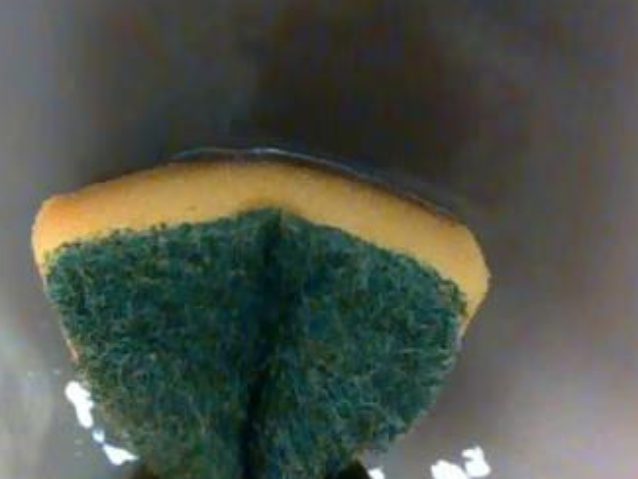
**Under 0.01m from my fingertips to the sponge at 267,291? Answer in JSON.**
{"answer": false}

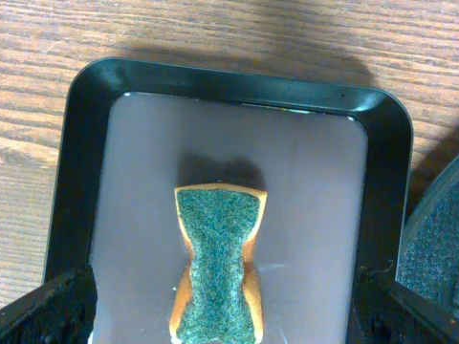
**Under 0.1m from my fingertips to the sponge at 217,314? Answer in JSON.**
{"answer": true}

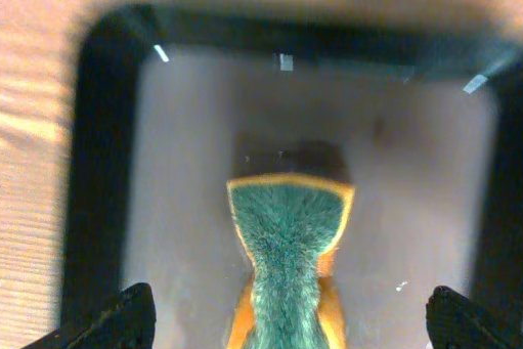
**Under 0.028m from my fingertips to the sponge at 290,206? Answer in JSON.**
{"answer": false}

